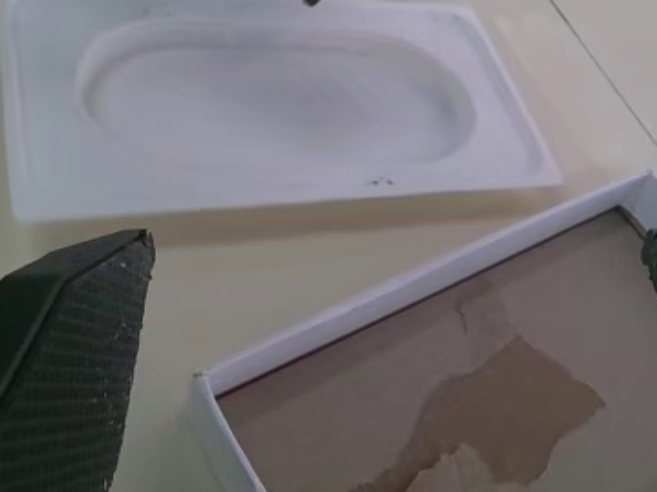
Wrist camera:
Operator: What depth does the camera see point 357,313 at? Reply in plain English.
Robot: In this image, the depth of point 357,313 is roughly 19.2 cm.
Operator: What's the range from the camera to point 227,163? Reply in plain English.
Robot: Point 227,163 has a depth from the camera of 21.9 cm.
Operator: Which is closest to the camera between the flat white insert at pixel 258,114 and point 390,480? Reply in plain English.
Robot: Looking at the flat white insert at pixel 258,114 and point 390,480, what sits nearer the lens is point 390,480.
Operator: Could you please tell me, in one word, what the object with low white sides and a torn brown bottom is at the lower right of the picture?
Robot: Box
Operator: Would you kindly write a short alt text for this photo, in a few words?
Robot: White recessed tray and open box on a pale surface
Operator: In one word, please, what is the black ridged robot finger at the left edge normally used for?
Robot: Gripping
Operator: Judging from the image, how far is the flat white insert at pixel 258,114 from point 53,220? Reply in plain English.
Robot: The estimated distance from point 53,220 to the flat white insert at pixel 258,114 is 7.7 cm.
